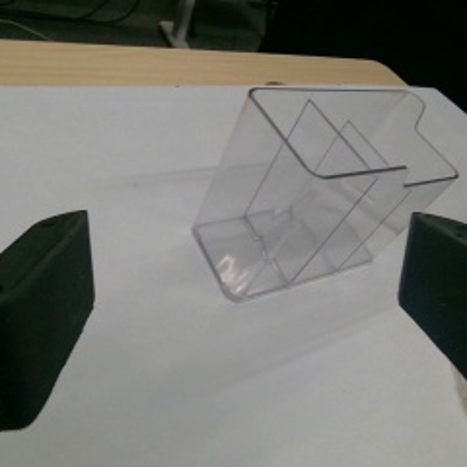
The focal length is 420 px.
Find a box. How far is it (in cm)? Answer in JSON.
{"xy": [314, 195], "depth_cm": 17.9}
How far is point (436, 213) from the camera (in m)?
0.374
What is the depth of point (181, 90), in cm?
36.6
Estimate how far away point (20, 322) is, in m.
0.069
